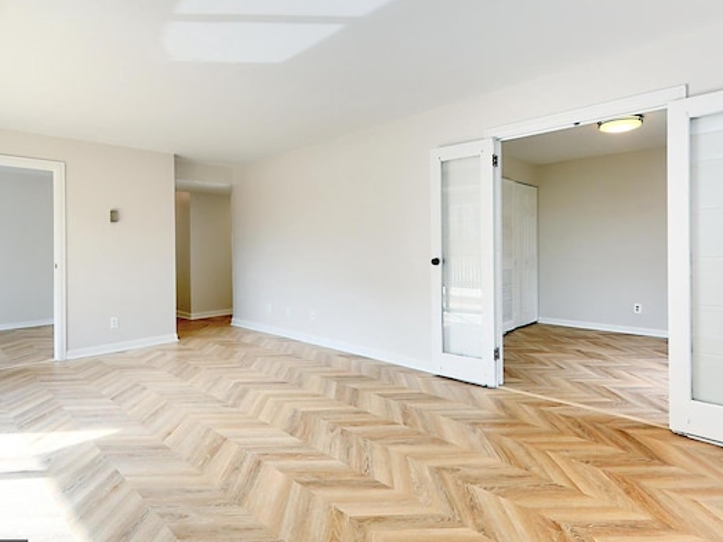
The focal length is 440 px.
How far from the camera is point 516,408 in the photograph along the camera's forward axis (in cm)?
317

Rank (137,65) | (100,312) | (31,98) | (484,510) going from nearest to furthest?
(484,510) < (137,65) < (31,98) < (100,312)

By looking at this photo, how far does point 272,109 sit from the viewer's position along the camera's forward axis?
3987mm

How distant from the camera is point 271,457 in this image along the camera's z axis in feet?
8.14

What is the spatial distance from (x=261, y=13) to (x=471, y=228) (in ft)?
7.59

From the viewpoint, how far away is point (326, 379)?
3989 mm

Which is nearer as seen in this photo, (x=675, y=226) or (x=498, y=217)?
(x=675, y=226)

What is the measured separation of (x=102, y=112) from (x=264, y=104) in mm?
1471

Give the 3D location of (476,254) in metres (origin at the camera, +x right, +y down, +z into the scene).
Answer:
(1.00, -0.14, 3.77)

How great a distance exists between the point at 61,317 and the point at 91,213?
120 centimetres

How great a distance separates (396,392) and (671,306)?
204cm

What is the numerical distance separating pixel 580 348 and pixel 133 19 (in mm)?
5196

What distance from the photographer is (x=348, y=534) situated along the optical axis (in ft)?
5.80

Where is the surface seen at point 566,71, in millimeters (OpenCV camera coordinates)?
(1487, -1449, 3151)

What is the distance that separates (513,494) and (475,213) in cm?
236

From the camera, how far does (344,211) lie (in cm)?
504

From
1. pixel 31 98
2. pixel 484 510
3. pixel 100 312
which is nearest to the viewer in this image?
pixel 484 510

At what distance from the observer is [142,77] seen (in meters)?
3.21

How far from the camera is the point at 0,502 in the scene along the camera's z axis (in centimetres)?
205

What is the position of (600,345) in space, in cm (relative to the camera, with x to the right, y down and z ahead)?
(291, 91, 523)

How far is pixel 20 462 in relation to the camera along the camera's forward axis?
2.44 meters
